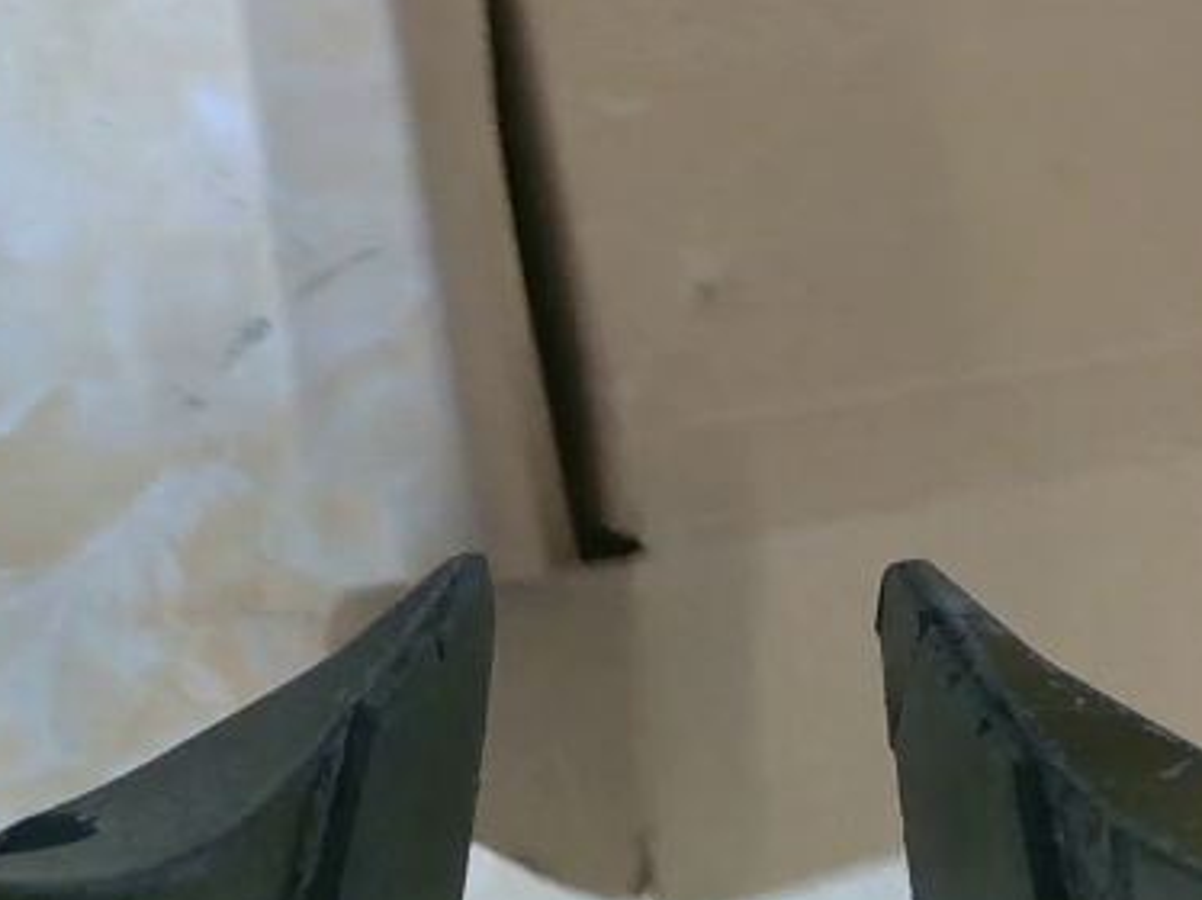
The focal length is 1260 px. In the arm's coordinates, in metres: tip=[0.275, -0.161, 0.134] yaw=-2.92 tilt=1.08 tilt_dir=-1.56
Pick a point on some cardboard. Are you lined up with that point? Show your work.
Cardboard: at (1039, 155)
Spot straight below the gripper: (597, 606)
Gap right in the image ~ 0.085 m
Gap up in the image ~ 0.084 m
Image right, in the arm's axes = (cos(yaw), sin(yaw)) = (cos(-2.92), sin(-2.92)) = (-0.976, -0.220)
Image up, in the arm's axes = (-sin(yaw), cos(yaw)) = (0.220, -0.976)
Move = gap right * image right + gap up * image up = 0.085 * (-0.976, -0.220) + 0.084 * (0.220, -0.976) = (-0.064, -0.101) m
New position = tip + move = (0.275, -0.161) + (-0.064, -0.101) = (0.211, -0.262) m
Length of the move = sqrt((-0.064)**2 + (-0.101)**2) = 0.120 m
Lined up (within 0.02 m)? 0.120 >= 0.02, so no
